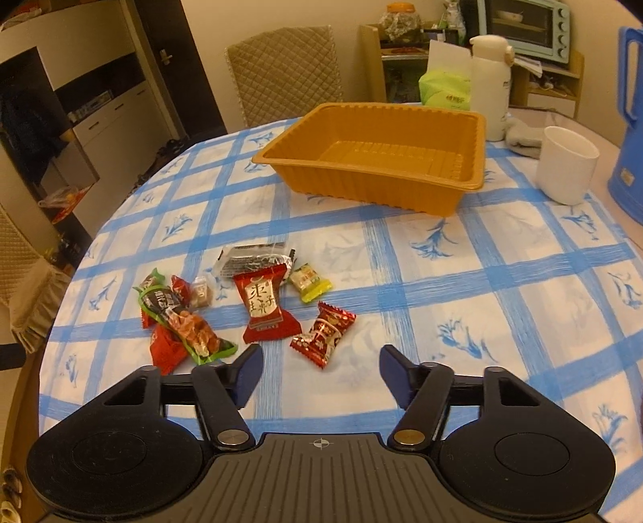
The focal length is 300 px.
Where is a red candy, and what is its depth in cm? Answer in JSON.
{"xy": [257, 287], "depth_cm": 26.0}
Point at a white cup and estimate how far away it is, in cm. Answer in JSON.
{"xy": [561, 157], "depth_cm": 25.2}
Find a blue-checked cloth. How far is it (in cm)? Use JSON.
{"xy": [525, 284], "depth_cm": 24.3}
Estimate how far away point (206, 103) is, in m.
2.608
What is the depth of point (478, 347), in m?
0.218
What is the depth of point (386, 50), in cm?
85.3
